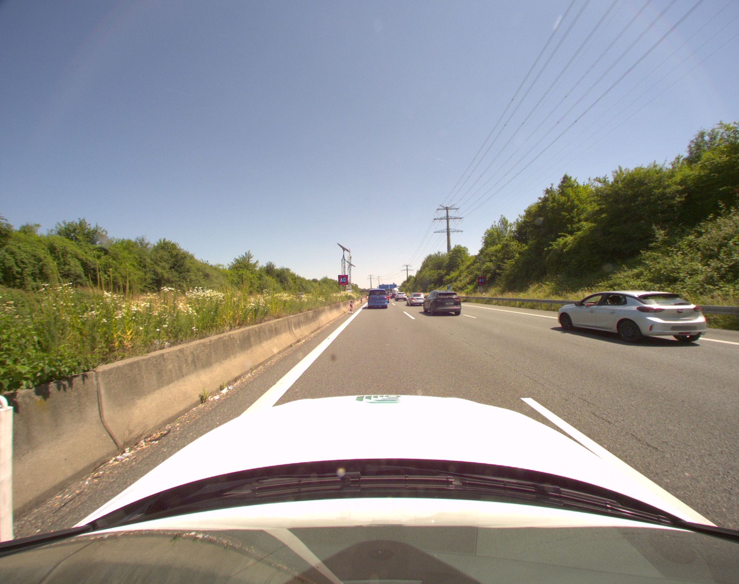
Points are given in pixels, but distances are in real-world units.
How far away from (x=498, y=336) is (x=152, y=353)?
894cm

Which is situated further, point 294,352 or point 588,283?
point 588,283

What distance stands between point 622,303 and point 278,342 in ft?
33.6

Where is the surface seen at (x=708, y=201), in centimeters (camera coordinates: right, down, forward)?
(2271, -596, 1882)

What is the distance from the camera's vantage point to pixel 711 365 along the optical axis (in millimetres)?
5309

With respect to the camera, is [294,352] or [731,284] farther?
[731,284]

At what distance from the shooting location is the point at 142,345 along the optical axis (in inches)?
150

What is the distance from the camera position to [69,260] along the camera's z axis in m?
25.1

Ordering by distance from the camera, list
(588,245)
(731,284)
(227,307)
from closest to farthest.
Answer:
(227,307)
(731,284)
(588,245)

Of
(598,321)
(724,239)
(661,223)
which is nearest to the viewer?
(598,321)

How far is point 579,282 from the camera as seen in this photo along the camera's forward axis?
24.2 metres

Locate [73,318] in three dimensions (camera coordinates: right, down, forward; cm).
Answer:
(-322, 30, 295)

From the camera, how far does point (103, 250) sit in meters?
28.8

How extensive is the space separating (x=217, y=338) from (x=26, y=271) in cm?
2847

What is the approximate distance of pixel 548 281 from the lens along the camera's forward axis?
92.0ft

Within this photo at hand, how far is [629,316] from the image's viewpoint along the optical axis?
7708 millimetres

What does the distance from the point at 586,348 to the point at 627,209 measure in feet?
72.8

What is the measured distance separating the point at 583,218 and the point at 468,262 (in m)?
34.6

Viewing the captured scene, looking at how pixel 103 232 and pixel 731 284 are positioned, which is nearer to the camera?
pixel 731 284

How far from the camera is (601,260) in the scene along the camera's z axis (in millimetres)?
23938

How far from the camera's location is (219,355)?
4692 mm

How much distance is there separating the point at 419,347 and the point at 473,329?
14.7 feet

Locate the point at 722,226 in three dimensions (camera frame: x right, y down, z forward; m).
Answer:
(19.75, -3.56, 15.72)
